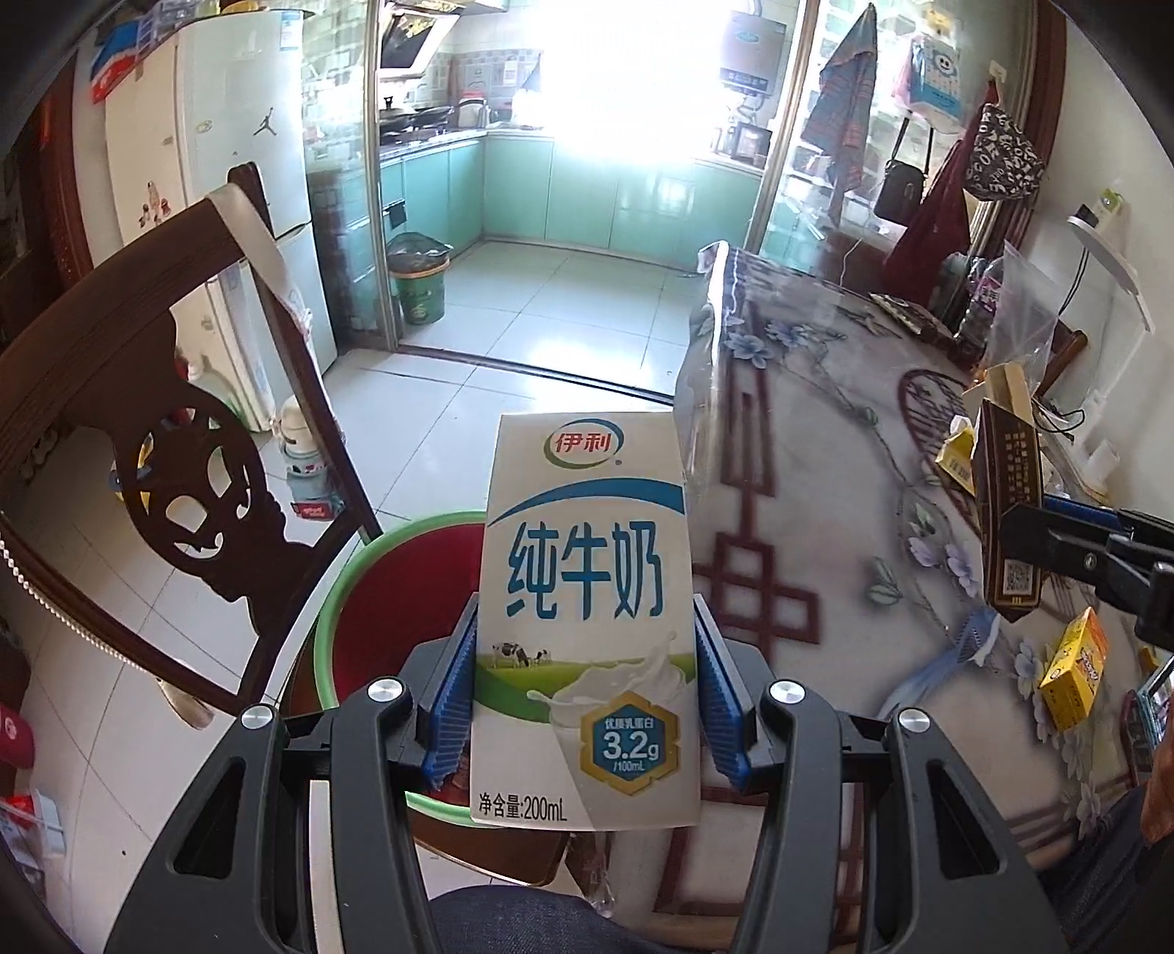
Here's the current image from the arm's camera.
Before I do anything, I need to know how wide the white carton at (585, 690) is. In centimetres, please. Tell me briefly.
The physical width of the white carton at (585, 690) comes out to 5.0 cm.

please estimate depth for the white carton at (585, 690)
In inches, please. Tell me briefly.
The white carton at (585, 690) has a depth from the camera of 3.7 in.

